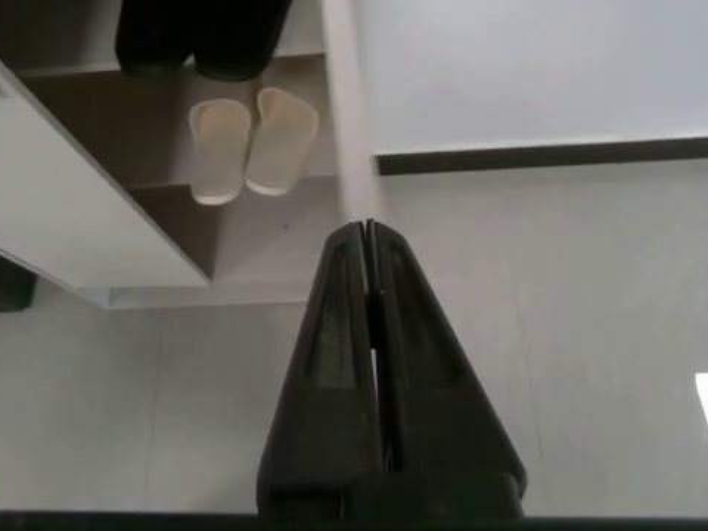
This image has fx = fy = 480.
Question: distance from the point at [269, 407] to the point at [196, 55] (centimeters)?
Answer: approximately 81.5 cm

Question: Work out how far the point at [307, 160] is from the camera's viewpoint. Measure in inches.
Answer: approximately 29.9 in

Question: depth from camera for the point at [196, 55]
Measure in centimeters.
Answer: approximately 48.4 cm

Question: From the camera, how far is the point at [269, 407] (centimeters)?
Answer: approximately 109.4 cm

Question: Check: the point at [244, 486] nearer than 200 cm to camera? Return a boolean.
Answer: true

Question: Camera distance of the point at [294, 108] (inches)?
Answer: approximately 30.1 in

